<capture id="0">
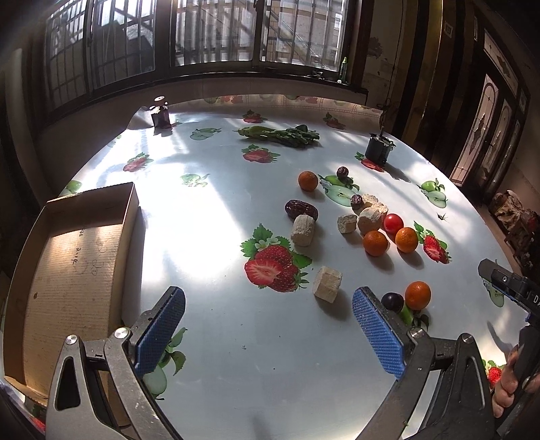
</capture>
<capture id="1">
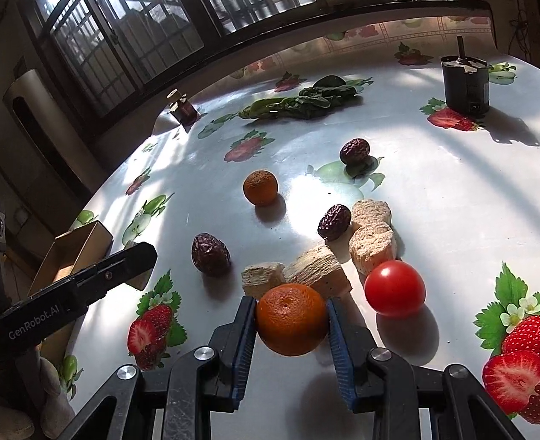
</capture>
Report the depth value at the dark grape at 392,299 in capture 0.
About 178 mm from the camera.
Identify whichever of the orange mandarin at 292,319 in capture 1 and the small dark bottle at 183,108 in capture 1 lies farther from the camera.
The small dark bottle, it's more distant.
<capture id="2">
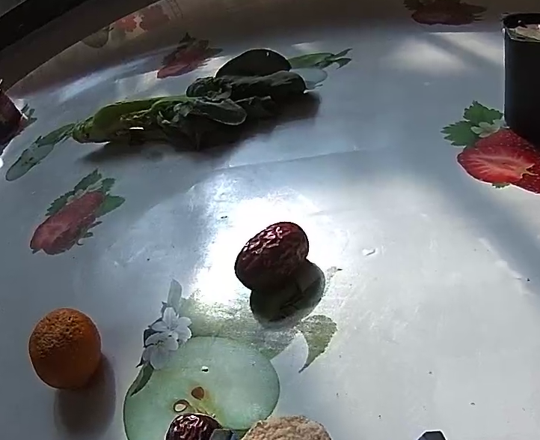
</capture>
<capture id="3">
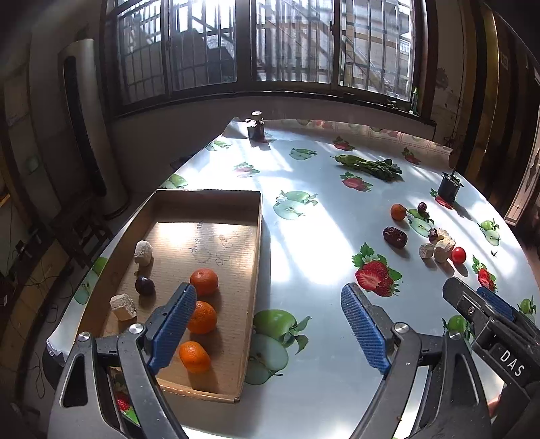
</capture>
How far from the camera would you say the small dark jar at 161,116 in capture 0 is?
That's 506 mm.
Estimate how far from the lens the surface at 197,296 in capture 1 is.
That's 196 mm.
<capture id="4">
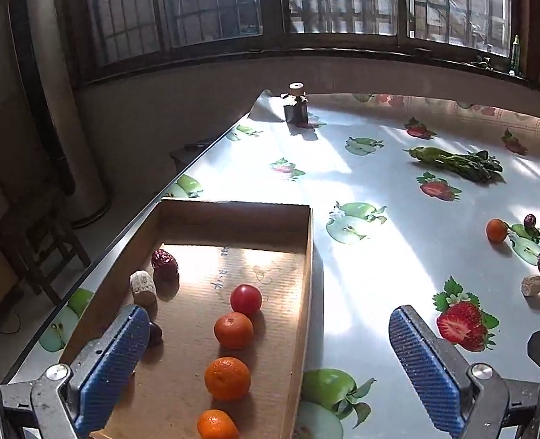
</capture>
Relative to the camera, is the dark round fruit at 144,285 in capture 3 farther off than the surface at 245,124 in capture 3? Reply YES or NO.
NO.
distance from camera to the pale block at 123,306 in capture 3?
The camera is 183 mm from the pale block at 123,306 in capture 3.
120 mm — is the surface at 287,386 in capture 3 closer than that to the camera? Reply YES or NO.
NO.
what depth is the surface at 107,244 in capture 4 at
1598 mm.
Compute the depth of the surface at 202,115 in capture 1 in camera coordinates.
Approximately 630 mm.
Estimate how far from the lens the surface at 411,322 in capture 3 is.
Approximately 196 mm.
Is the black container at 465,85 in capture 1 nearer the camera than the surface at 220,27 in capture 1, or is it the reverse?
The black container at 465,85 in capture 1 is nearer.
